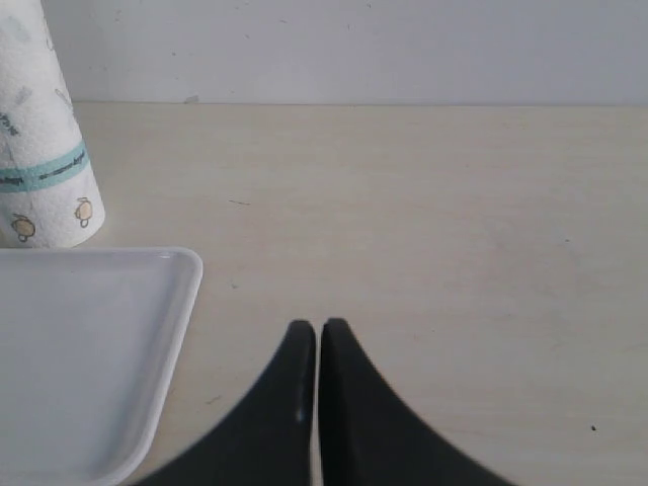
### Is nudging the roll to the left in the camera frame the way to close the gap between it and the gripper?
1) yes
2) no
2)

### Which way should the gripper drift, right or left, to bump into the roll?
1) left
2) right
1)

